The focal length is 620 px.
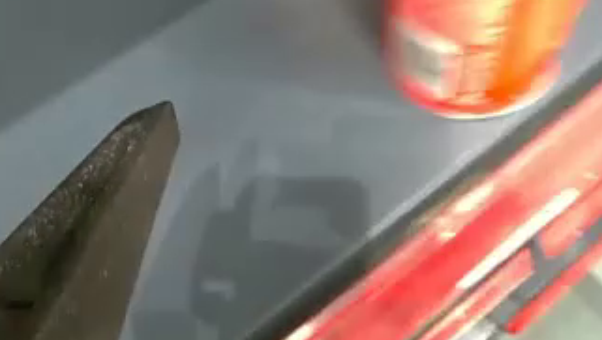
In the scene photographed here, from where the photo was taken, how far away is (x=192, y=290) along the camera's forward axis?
0.679 feet

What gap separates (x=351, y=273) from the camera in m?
0.21

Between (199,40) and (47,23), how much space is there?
0.06 m

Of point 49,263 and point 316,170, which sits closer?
point 49,263

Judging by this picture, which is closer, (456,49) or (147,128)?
(147,128)

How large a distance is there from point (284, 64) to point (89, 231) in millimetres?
155

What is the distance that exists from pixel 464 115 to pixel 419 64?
3.1 cm

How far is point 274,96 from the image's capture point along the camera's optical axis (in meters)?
0.23

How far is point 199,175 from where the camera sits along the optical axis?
22.4 cm

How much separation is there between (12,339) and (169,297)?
0.429 feet

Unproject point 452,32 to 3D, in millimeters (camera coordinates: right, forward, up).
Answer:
(45, 177, 40)

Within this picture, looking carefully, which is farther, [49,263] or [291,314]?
[291,314]

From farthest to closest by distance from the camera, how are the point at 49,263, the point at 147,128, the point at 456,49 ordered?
the point at 456,49
the point at 147,128
the point at 49,263

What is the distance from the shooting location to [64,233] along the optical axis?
9.5cm

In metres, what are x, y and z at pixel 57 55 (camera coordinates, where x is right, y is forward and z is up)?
(-0.095, 0.252, 0.045)

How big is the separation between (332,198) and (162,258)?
0.06m

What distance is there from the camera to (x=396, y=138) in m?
0.22

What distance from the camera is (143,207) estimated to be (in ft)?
0.38

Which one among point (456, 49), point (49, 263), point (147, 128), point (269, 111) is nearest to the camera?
point (49, 263)

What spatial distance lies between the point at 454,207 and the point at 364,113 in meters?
0.05

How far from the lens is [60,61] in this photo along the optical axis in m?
0.25

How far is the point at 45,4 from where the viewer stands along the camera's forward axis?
0.26 meters

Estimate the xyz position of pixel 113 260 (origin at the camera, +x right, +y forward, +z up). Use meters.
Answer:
(-0.030, 0.102, -0.014)
